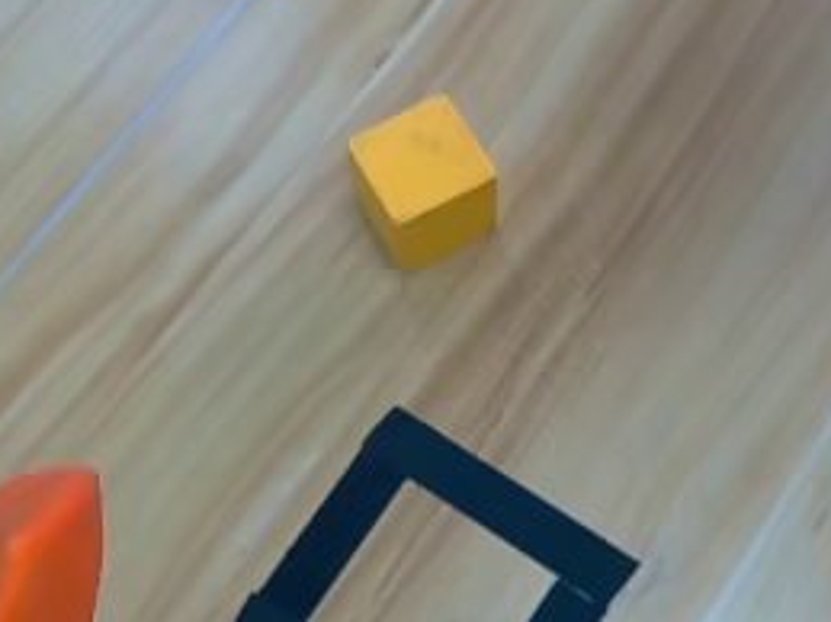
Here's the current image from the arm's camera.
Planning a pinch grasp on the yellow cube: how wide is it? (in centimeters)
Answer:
about 4.7 centimeters
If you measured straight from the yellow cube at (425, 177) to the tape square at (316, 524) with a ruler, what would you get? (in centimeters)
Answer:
about 12.6 centimeters
